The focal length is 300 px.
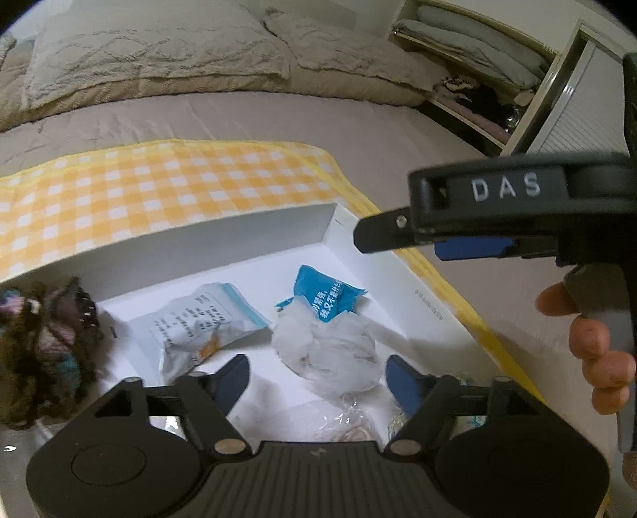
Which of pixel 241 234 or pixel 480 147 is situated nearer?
pixel 241 234

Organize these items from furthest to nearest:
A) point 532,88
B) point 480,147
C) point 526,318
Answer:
point 480,147 → point 532,88 → point 526,318

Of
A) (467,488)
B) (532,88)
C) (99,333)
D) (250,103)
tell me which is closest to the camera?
(467,488)

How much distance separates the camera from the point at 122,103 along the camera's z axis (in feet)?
1.416

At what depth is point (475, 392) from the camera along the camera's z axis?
0.275 feet

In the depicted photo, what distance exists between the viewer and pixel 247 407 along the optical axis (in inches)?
7.09

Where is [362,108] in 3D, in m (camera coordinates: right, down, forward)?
(0.146, -0.587, 0.822)

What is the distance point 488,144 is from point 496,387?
1.311m

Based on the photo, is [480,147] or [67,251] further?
[480,147]

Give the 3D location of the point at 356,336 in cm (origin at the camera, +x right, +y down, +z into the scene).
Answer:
(2.5, 3.0, 18.9)

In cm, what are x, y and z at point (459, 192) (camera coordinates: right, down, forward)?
(4.3, -3.0, 7.9)

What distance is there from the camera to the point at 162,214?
10.52 inches

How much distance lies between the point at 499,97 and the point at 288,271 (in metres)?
1.518

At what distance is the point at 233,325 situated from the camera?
0.185 metres

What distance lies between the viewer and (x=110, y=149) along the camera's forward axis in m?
0.307

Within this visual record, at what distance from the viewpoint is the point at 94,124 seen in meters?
0.350

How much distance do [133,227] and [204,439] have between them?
0.834ft

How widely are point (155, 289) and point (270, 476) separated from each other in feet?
0.658

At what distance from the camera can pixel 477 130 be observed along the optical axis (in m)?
1.012

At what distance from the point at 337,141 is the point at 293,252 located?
380 millimetres

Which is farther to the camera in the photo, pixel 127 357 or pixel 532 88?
pixel 532 88

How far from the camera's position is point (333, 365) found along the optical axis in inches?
7.33

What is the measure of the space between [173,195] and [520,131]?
1232 millimetres
